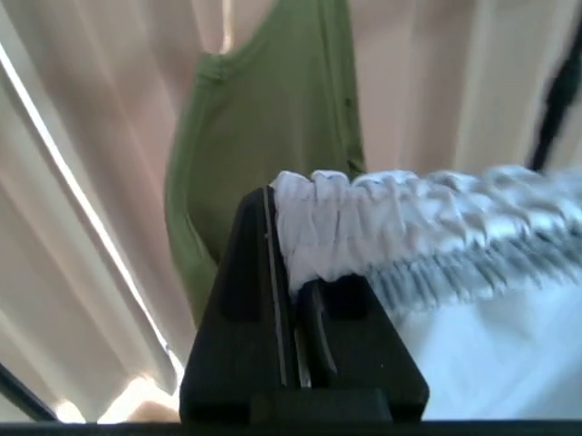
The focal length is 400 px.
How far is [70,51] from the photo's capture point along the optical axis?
0.41 m

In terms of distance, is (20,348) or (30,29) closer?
(30,29)

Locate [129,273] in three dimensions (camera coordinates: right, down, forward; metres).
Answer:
(-0.270, 0.092, 0.628)

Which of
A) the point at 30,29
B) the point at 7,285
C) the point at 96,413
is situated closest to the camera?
the point at 30,29

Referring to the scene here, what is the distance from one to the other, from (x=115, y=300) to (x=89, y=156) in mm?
284

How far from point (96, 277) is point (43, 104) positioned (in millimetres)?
289

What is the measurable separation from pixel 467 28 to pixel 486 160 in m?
0.27

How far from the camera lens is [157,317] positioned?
0.72 meters

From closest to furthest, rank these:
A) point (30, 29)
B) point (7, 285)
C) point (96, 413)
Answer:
1. point (30, 29)
2. point (7, 285)
3. point (96, 413)

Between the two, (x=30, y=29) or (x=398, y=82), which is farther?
(x=398, y=82)

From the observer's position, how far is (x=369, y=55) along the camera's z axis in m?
0.56

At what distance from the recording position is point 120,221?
22.34 inches

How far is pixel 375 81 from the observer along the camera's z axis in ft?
1.91

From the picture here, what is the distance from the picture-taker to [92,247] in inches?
22.32

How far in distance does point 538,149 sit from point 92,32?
1.808ft

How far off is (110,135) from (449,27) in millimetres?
489

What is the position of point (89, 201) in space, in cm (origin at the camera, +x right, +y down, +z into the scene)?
(-28.5, -2.3, 52.6)

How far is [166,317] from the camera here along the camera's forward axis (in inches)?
28.65

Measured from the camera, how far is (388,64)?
1.880ft

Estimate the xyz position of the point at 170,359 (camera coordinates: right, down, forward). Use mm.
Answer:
(-255, 301, 804)

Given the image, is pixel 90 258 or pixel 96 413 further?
pixel 96 413

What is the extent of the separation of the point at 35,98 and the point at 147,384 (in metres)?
0.65

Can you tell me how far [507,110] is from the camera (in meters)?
0.70
